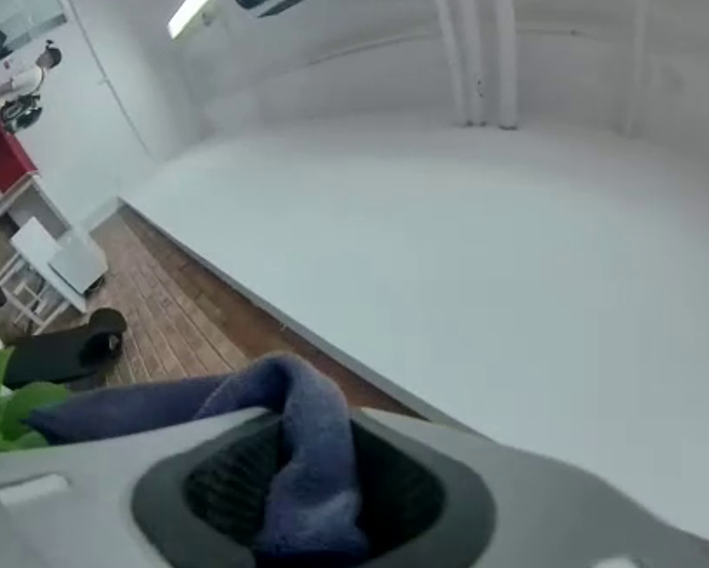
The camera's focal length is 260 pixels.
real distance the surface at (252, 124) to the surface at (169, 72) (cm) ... 182.2
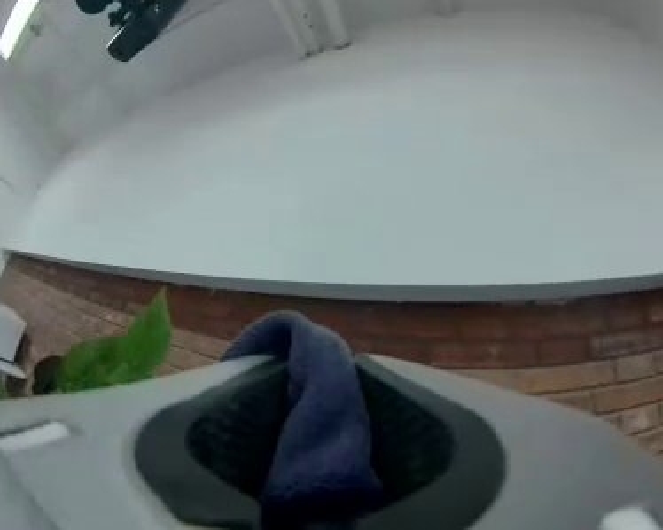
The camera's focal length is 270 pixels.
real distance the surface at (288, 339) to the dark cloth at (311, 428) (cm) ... 3.4
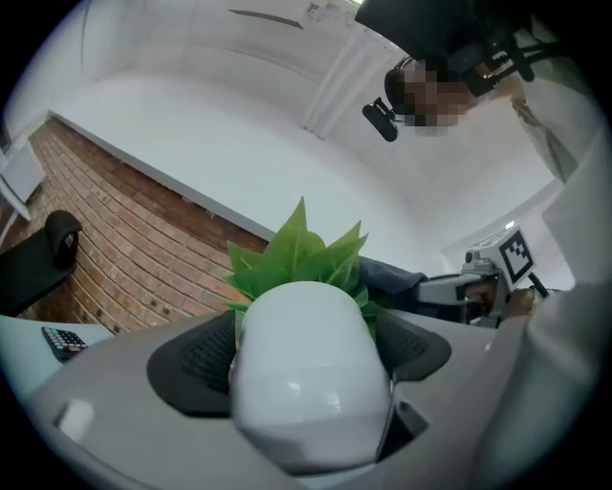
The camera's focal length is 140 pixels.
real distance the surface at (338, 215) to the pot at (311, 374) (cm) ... 89.1
